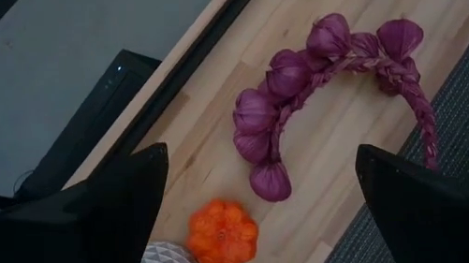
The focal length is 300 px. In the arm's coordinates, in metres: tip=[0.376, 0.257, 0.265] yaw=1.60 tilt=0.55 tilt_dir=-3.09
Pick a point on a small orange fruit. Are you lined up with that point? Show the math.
Small orange fruit: pixel (223, 235)
Spot straight below the gripper: (254, 167)
Gap right in the image: about -0.033 m
Gap up in the image: about -0.070 m
Image right, in the arm's axes = (cos(yaw), sin(yaw)) = (cos(1.60), sin(1.60)) = (-0.029, 1.000)
Image up, in the arm's axes = (-sin(yaw), cos(yaw)) = (-1.000, -0.029)
Move = gap right * image right + gap up * image up = -0.033 * (-0.029, 1.000) + (-0.070) * (-1.000, -0.029) = (0.071, -0.031) m
Target = tip + move = (0.376, 0.257) + (0.071, -0.031) = (0.447, 0.226) m
Length of the move = sqrt(0.071^2 + (-0.031)^2) = 0.077 m
Lined up (within 0.02 m)? 0.077 >= 0.02, so no
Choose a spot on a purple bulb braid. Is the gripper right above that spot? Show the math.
Purple bulb braid: pixel (315, 85)
Spot straight below the gripper: (254, 167)
Gap right in the image: about 0.067 m
Gap up in the image: about 0.087 m
Image right, in the arm's axes = (cos(yaw), sin(yaw)) = (cos(1.60), sin(1.60)) = (-0.029, 1.000)
Image up, in the arm's axes = (-sin(yaw), cos(yaw)) = (-1.000, -0.029)
Move = gap right * image right + gap up * image up = 0.067 * (-0.029, 1.000) + 0.087 * (-1.000, -0.029) = (-0.089, 0.064) m
Target = tip + move = (0.376, 0.257) + (-0.089, 0.064) = (0.287, 0.321) m
Length of the move = sqrt((-0.089)^2 + 0.064^2) = 0.110 m
Lined up (within 0.02 m)? 0.110 >= 0.02, so no
